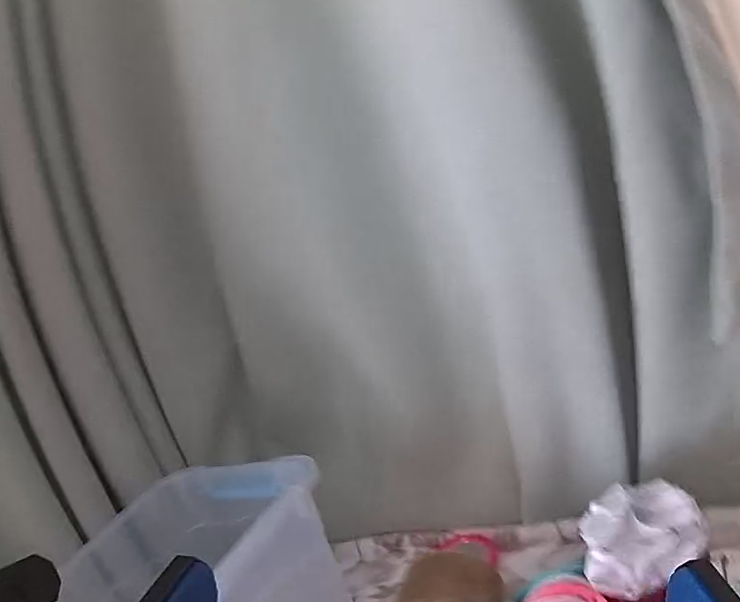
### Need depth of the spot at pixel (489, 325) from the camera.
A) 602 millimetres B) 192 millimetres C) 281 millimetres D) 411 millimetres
D

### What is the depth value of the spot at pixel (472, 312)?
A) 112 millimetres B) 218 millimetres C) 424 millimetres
C

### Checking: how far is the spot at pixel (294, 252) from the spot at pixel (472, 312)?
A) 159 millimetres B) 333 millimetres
A

